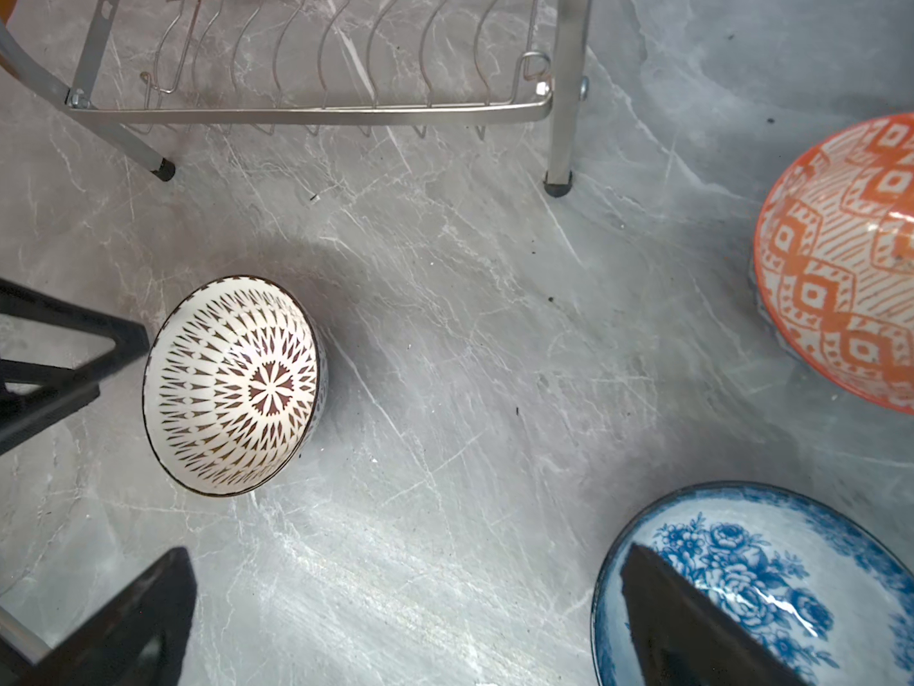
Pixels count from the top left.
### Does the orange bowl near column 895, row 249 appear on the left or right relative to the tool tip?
Right, judging by the image.

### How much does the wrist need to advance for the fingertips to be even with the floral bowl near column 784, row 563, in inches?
2.5 inches forward.

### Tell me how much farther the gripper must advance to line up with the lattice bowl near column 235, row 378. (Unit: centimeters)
18.5 centimeters forward.

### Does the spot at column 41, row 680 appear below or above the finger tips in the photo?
In the photo, the spot at column 41, row 680 is below the finger tips.

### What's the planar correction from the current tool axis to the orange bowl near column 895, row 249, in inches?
To center the orange bowl near column 895, row 249 on the tool axis, the gripper moves 9.2 inches right and 1.0 inches up.

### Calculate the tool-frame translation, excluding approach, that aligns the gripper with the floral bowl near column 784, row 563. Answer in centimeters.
To center the floral bowl near column 784, row 563 on the tool axis, the gripper moves 16.9 centimeters right and 8.9 centimeters down.

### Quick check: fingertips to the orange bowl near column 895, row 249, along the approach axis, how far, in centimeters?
13.4 centimeters or so.

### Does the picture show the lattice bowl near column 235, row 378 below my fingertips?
No.

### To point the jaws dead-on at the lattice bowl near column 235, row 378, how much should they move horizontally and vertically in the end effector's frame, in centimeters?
The gripper should go 11.3 centimeters left and 7.5 centimeters down.

